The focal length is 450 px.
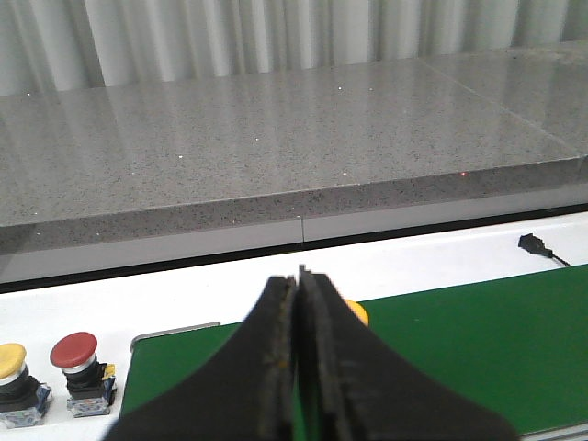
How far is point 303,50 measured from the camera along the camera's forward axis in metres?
1.108

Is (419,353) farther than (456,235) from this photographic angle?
No

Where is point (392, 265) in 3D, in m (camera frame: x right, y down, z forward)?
(0.125, 0.084, 0.578)

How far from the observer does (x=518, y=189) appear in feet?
2.014

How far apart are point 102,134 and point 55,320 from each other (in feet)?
1.235

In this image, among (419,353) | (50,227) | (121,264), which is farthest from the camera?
(121,264)

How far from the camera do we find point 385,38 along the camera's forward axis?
3.795 feet

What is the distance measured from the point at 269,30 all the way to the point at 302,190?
64.5 cm

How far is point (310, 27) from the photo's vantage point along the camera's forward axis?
1.074 metres

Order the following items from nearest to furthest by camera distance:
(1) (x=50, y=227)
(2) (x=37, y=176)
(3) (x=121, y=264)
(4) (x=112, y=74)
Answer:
(1) (x=50, y=227), (3) (x=121, y=264), (2) (x=37, y=176), (4) (x=112, y=74)

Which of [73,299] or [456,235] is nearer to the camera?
[73,299]

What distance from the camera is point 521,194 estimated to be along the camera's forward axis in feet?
2.068

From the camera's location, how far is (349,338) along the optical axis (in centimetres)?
8.4

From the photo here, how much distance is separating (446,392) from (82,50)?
119.5cm

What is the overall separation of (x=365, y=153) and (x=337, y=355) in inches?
23.34

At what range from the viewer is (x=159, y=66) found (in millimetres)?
1079

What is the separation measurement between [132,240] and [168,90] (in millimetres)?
553

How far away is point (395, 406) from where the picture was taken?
0.062 metres

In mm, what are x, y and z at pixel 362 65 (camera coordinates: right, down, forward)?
(169, -335, 1126)

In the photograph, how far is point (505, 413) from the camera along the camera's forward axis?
0.317 meters

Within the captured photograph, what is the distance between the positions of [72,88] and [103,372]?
34.28 inches

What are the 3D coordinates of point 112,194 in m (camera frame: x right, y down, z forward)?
(-0.240, -0.008, 0.597)

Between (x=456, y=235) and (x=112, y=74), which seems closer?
(x=456, y=235)
